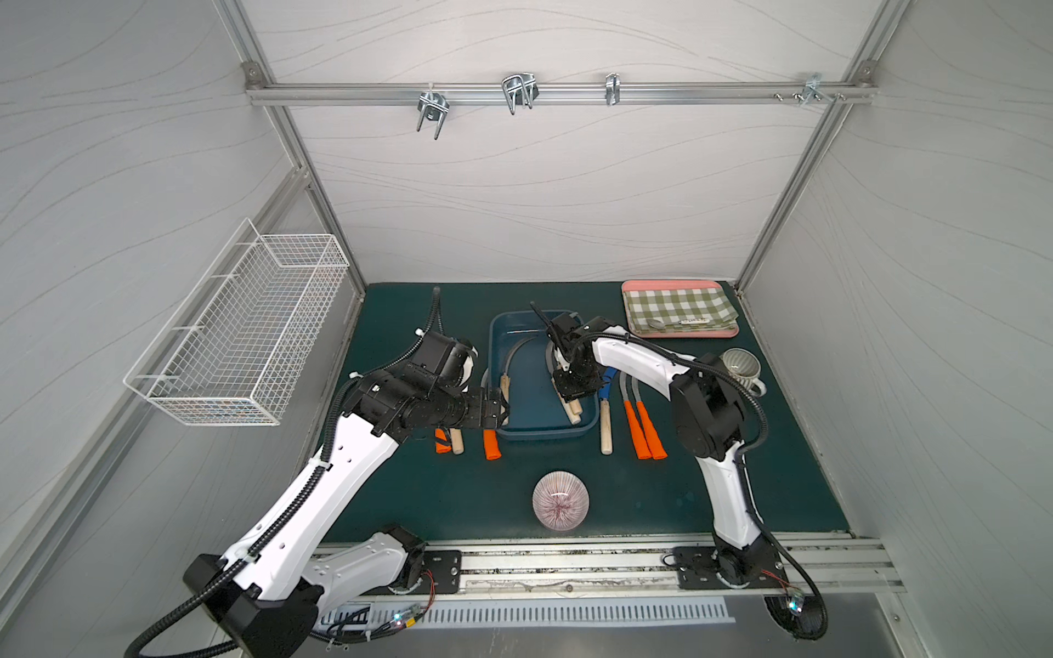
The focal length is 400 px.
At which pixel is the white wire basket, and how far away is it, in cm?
(238, 345), 69.7 cm
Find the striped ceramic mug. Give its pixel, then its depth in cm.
(743, 365), 102.5 cm
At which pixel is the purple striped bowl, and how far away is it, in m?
(561, 499), 0.825 m
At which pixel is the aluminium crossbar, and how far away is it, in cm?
(527, 92), 74.9 cm
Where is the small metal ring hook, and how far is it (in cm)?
(612, 94), 79.2 cm
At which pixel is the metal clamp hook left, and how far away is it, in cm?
(432, 105), 81.3 cm
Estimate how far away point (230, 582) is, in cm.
36.9
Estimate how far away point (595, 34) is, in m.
0.762
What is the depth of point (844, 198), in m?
0.879
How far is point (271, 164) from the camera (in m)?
0.864
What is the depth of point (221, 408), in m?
0.563
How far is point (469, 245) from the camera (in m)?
1.146
